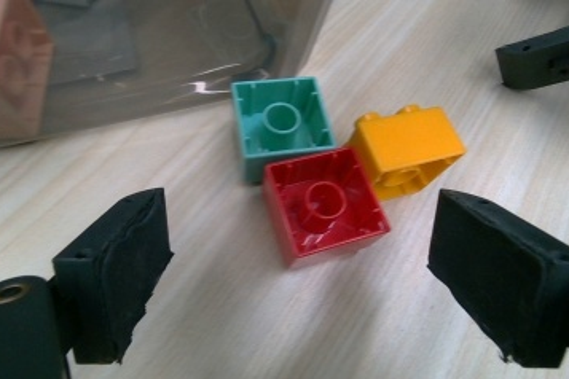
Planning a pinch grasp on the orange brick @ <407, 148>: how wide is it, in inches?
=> I'd estimate 1.3 inches.
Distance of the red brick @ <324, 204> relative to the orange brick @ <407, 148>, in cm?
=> Just about 3.2 centimeters.
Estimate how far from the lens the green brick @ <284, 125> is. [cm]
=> It's 13.0 centimeters away.
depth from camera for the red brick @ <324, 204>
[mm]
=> It's about 117 millimeters away.
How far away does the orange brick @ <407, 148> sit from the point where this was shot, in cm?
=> It's roughly 11.1 centimeters from the lens.
